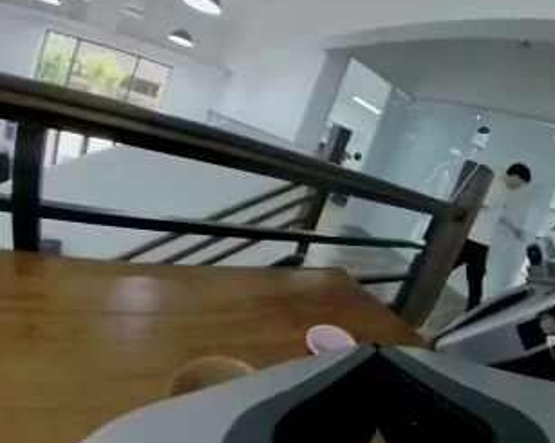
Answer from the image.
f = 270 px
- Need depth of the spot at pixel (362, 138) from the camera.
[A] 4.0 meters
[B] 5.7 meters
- A
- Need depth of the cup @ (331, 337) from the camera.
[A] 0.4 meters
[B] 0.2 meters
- A
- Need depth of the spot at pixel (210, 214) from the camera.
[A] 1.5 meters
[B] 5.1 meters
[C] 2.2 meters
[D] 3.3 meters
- C
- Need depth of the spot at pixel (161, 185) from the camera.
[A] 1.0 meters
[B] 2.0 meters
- B
